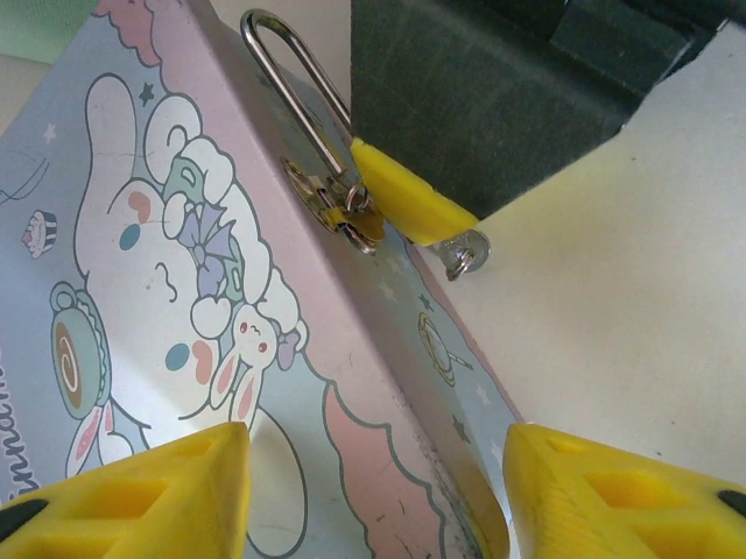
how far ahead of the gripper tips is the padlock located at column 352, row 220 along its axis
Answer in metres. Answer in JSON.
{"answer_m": 0.032}
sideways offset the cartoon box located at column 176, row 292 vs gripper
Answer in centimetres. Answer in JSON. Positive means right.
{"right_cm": -4.6}
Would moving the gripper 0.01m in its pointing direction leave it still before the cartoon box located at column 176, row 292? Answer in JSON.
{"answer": true}
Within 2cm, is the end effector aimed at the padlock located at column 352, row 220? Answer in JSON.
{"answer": false}
